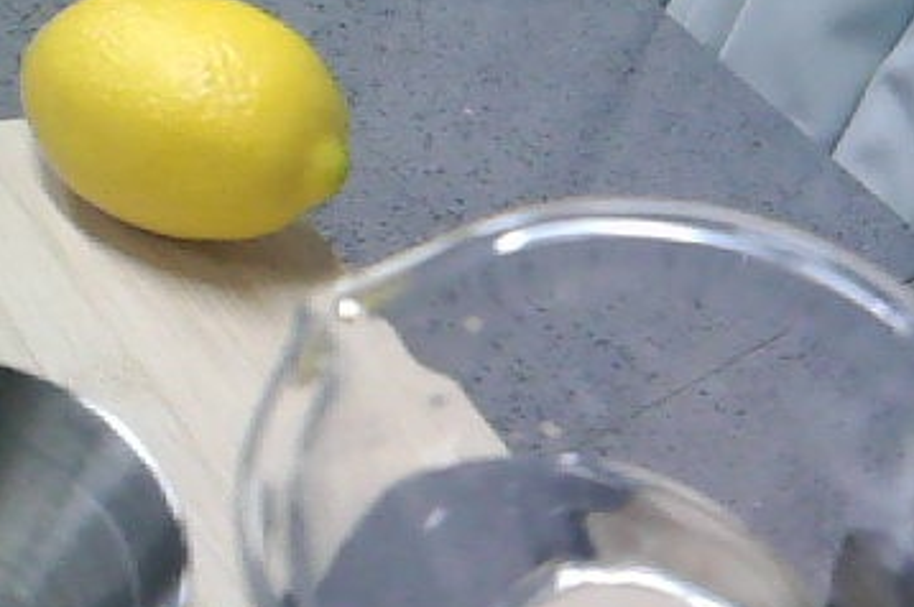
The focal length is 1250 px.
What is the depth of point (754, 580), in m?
0.112
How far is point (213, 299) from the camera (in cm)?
33.9
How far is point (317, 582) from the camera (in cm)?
8.7
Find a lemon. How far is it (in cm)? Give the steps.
Position in the image: (187, 113)
Opposite edges: (26, 110), (348, 110)
Apparent size = 348 − 26 = 322 px
Actual size ≈ 8.0 cm
Distance from the camera = focal length × actual size / apparent size = 1250 × 8.0 / 322 = 31.1 cm
